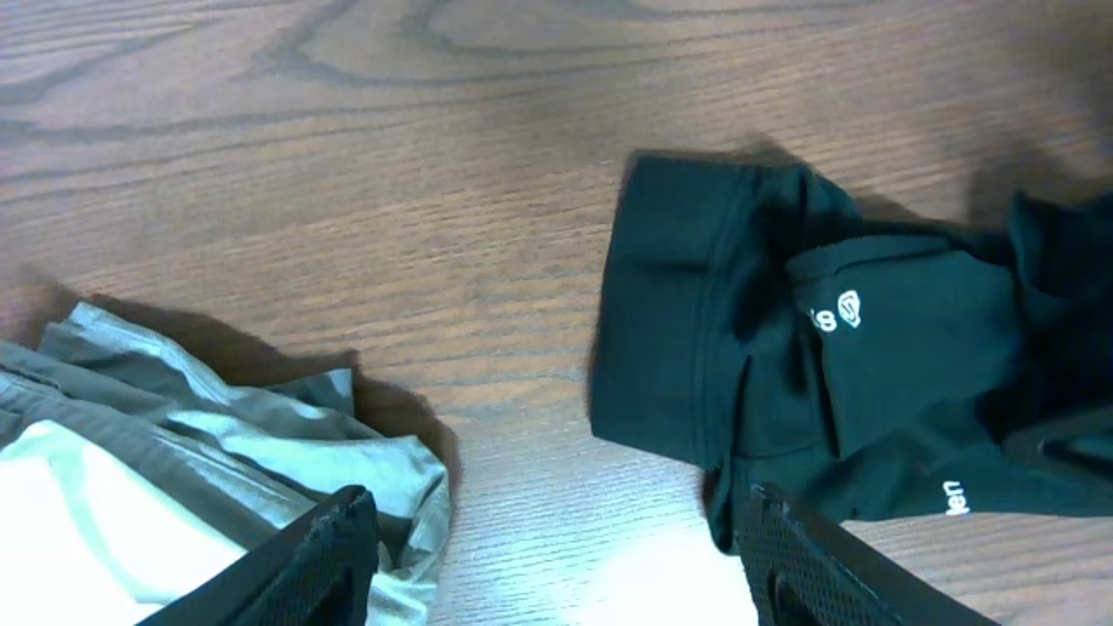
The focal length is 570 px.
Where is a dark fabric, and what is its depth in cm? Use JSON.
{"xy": [832, 350], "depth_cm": 26.5}
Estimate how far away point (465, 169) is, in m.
0.35
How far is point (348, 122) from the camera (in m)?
0.36
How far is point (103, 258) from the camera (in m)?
0.36
